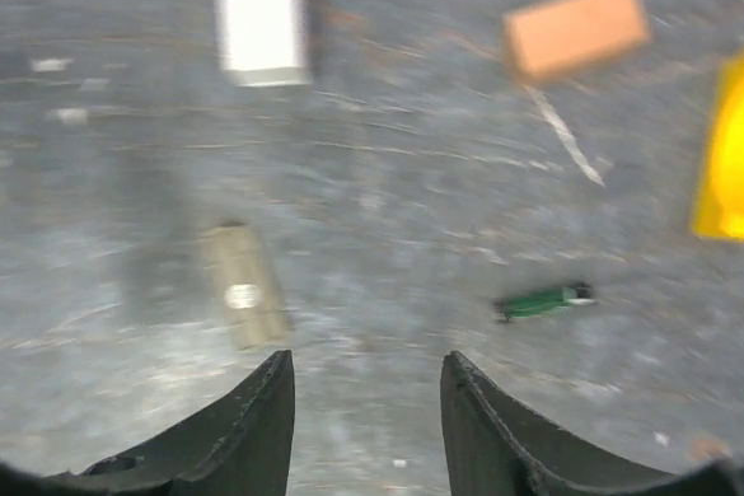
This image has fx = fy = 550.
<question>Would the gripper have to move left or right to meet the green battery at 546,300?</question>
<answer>right</answer>
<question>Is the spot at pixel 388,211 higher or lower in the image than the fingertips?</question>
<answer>higher</answer>
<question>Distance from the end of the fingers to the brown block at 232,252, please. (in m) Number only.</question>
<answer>0.127</answer>
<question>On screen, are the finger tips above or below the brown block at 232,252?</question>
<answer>below</answer>
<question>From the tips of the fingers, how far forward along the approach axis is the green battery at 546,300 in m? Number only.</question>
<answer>0.075</answer>
